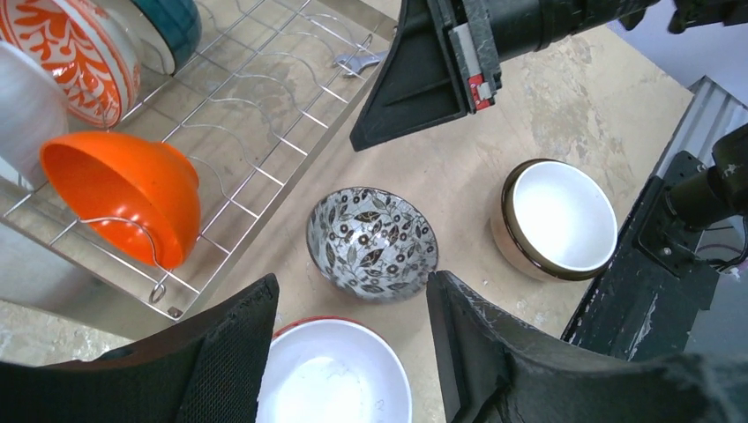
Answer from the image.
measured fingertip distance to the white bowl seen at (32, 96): 26.4 cm.
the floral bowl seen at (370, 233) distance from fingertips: 20.7 cm.
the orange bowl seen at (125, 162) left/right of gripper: Left.
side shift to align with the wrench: 1.8 cm to the left.
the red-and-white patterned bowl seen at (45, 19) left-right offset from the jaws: 26.0 cm to the left.
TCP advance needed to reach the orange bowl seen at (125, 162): 9.4 cm.
